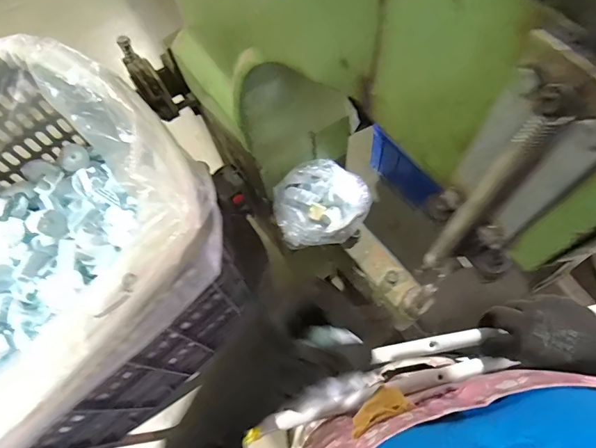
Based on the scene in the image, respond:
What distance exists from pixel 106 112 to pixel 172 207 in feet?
0.66

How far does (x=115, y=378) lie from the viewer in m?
0.54

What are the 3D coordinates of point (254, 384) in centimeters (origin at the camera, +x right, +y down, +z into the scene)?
(-2.7, 10.0, 24.7)

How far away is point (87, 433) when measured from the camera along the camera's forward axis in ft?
1.97

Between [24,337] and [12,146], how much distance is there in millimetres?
310

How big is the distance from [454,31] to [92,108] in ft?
1.55

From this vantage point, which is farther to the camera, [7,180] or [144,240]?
[7,180]

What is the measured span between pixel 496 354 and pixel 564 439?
20.0 cm

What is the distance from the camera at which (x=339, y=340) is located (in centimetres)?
26.5

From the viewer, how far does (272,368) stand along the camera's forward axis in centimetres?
24.7

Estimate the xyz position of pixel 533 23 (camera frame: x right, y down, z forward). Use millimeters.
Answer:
(76, -64, 124)

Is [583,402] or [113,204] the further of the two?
[113,204]

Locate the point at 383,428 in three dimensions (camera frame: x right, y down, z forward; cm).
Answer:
(5.4, 12.9, 24.8)

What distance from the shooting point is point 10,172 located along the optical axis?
2.211 feet

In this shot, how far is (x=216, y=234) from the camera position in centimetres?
42.8

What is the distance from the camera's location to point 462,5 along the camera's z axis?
0.481 feet

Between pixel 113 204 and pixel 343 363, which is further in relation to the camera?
pixel 113 204

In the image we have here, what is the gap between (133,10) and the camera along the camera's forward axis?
2348mm

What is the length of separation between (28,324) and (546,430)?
58.9 cm

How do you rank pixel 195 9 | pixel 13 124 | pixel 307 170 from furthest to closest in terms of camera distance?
pixel 13 124, pixel 307 170, pixel 195 9

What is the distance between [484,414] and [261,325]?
141 mm

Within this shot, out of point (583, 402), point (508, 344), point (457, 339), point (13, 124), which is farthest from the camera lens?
point (13, 124)

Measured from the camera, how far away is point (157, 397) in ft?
2.31
